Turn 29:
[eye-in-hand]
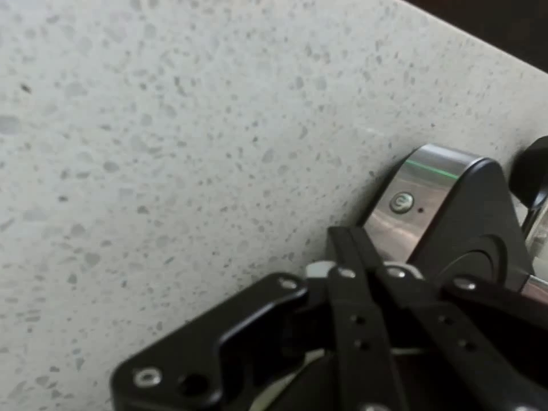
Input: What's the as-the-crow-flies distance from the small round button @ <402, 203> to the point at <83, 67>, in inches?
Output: 5.1
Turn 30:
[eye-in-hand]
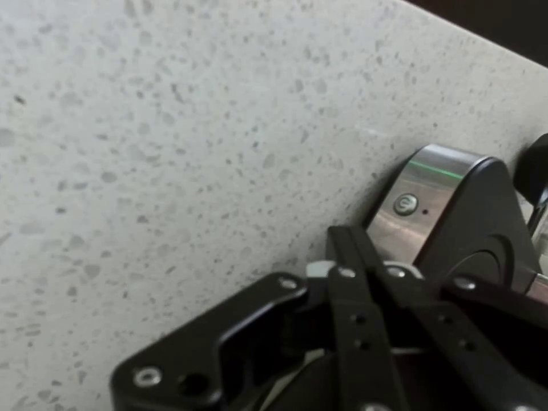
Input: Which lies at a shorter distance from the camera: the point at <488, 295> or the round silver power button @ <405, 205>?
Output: point at <488, 295>
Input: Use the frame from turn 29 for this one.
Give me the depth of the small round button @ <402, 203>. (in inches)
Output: 7.0
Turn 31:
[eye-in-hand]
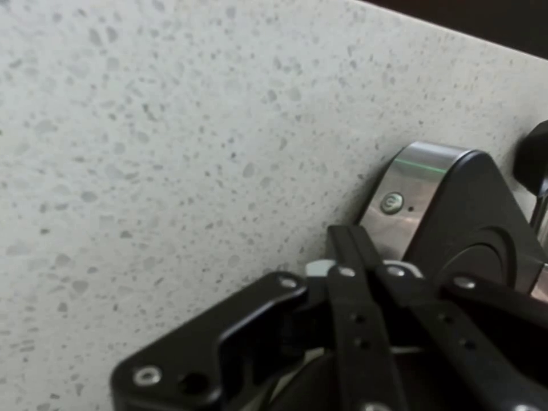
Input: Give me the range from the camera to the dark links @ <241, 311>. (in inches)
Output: 4.2
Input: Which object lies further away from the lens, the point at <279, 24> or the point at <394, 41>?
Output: point at <394, 41>
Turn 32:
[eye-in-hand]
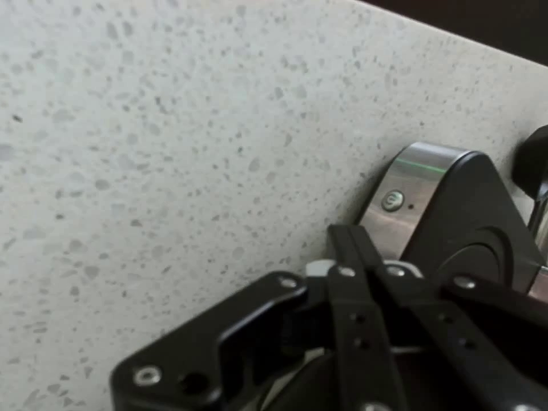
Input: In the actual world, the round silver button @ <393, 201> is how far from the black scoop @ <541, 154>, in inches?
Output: 6.5
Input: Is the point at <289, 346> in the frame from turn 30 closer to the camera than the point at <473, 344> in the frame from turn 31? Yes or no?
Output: no
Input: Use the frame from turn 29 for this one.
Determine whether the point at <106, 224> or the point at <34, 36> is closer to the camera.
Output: point at <34, 36>
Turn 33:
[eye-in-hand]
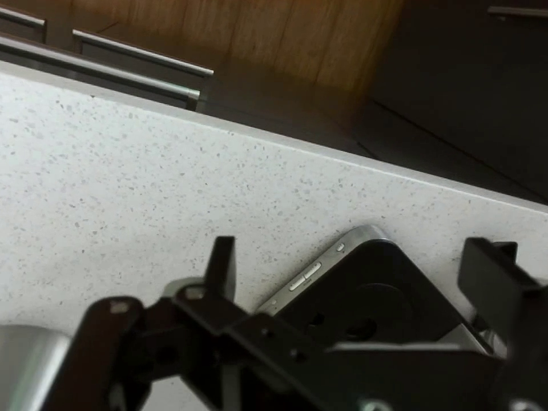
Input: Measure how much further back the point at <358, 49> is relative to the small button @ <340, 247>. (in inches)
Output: 32.2
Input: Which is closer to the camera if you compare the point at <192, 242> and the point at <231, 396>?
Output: point at <231, 396>
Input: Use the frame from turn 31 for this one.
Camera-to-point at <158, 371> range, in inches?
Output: 3.4
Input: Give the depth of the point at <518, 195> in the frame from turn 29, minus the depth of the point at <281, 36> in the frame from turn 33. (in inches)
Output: -34.3
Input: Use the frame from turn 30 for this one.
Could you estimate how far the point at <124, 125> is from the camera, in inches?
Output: 4.2
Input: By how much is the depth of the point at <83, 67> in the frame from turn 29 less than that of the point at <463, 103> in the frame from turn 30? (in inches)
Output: 4.7
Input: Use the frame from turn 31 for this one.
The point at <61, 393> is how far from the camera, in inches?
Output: 4.9
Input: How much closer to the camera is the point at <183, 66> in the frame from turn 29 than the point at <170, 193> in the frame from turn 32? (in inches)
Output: 0.8
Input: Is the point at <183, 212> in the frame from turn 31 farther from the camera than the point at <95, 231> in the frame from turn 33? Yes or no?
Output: no
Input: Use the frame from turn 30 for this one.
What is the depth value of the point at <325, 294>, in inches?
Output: 4.9
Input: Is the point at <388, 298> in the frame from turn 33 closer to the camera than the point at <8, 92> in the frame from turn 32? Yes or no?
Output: no
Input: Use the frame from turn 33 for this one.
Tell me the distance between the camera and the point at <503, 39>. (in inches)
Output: 29.4
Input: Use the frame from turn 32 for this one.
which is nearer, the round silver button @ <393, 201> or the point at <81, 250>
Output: point at <81, 250>
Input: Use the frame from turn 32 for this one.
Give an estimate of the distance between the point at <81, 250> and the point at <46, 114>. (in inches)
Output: 1.5
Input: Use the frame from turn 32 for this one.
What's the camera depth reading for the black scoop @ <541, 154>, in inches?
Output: 11.1
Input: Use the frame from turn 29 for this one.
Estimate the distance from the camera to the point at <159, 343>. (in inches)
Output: 3.7
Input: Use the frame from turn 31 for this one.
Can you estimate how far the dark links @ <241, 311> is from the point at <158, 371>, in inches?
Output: 1.1
